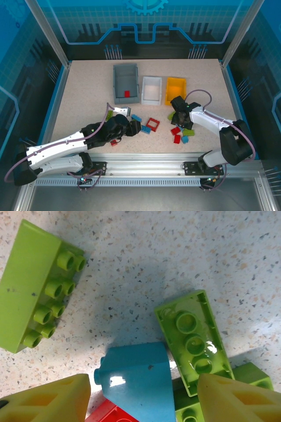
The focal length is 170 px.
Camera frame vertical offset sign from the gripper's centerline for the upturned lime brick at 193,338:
up
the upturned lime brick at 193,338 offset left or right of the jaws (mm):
31 right
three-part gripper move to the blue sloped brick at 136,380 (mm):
4 left, then 3 up, then 1 back
